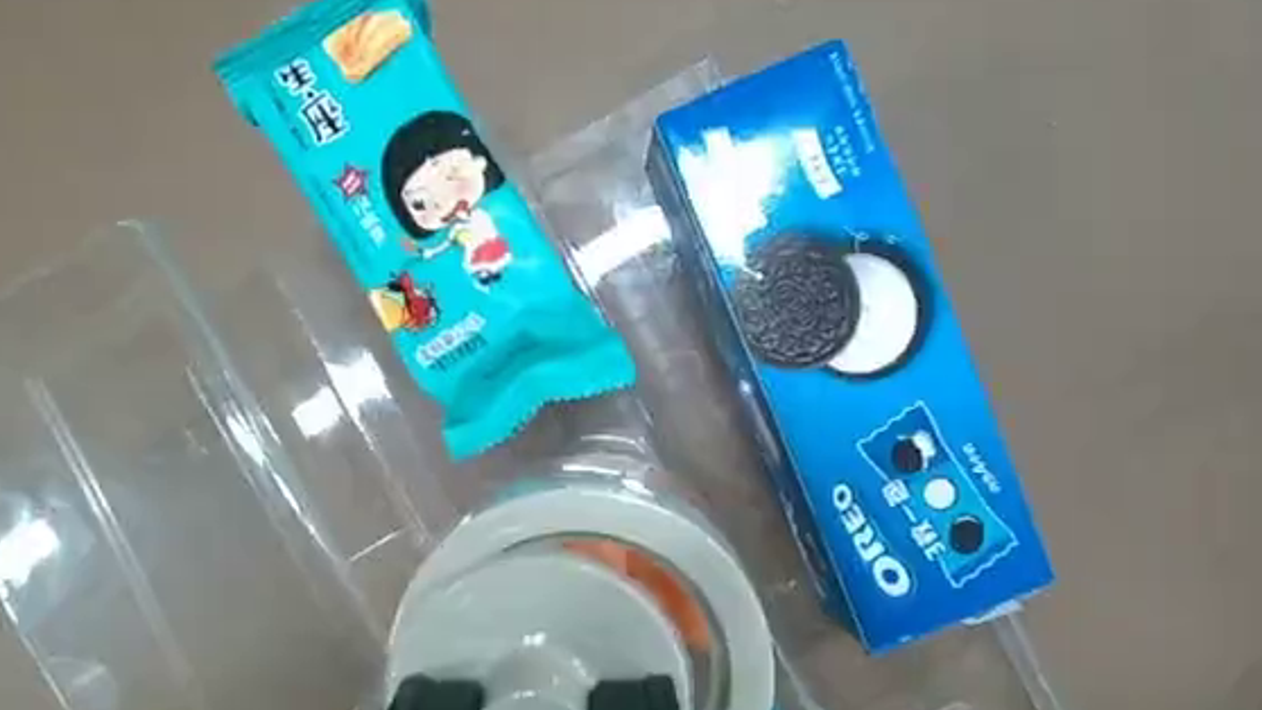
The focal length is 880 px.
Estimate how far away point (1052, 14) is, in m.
0.33
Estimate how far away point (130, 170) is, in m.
0.34
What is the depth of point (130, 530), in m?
0.35
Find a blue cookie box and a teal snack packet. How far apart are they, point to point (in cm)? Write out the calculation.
Blue cookie box: at (779, 152), depth ≈ 25.6 cm
Teal snack packet: at (491, 324), depth ≈ 21.9 cm
Gap across the image ≈ 9.7 cm
Depth gap = 25.6 − 21.9 = 3.7 cm
Total distance = √(gap across the image² + depth gap²) = √(9.7² + 3.7²) = 10.4 cm
